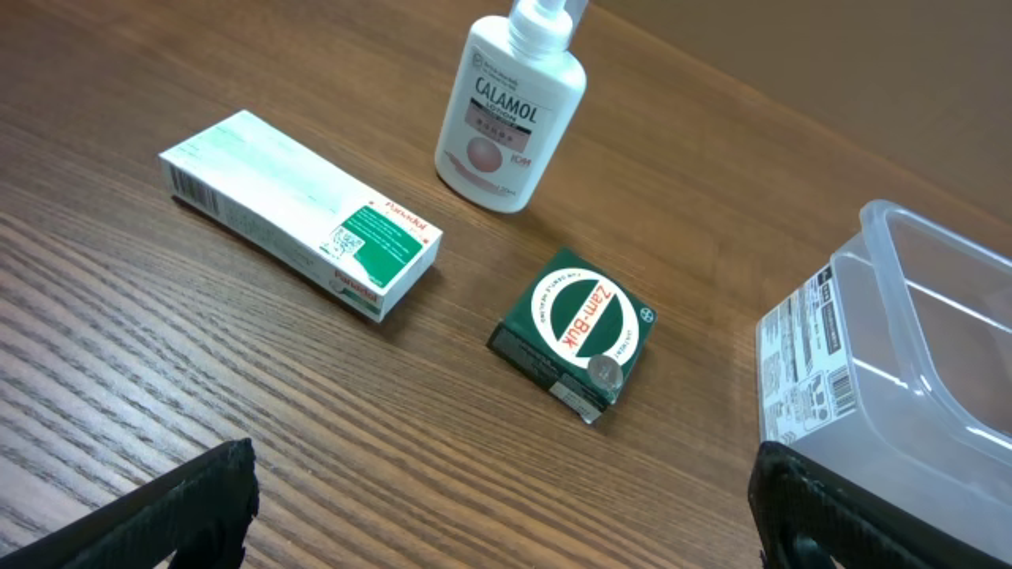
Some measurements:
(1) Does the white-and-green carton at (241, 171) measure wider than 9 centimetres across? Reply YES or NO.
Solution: NO
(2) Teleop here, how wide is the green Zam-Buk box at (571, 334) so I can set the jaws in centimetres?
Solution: 6.1 centimetres
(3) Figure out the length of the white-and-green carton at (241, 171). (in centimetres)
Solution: 12.2 centimetres
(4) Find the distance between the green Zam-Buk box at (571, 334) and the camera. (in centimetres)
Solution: 24.0 centimetres
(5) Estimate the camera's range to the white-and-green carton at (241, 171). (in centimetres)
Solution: 23.2 centimetres
